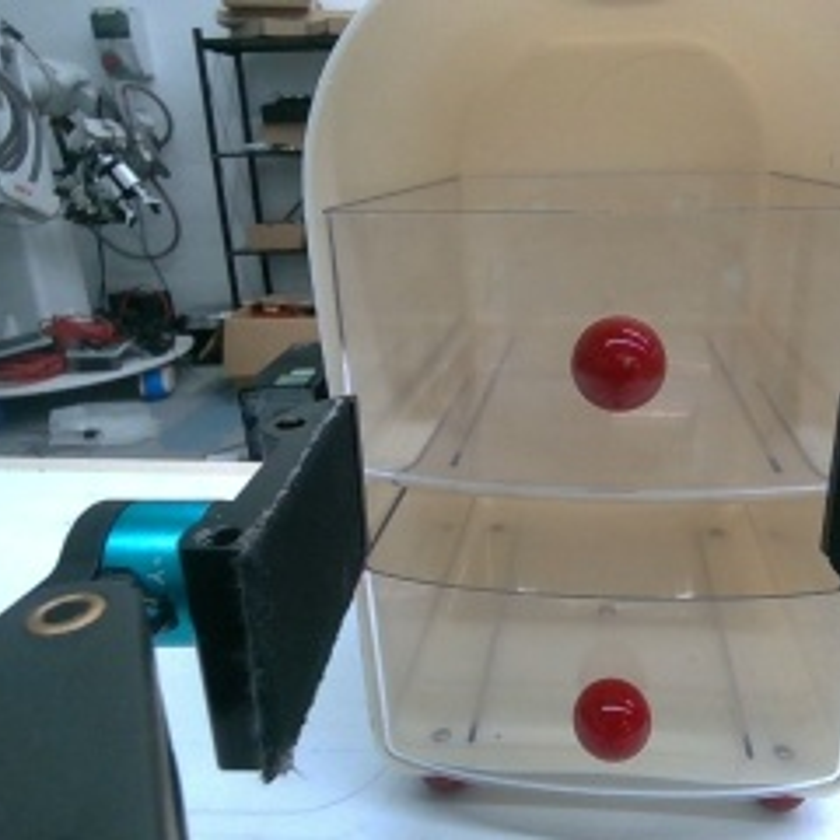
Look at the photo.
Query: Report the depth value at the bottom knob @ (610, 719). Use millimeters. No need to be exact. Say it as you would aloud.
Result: One hundred sixty-two millimetres.
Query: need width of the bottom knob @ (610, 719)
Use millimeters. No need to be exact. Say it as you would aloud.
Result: Sixteen millimetres.
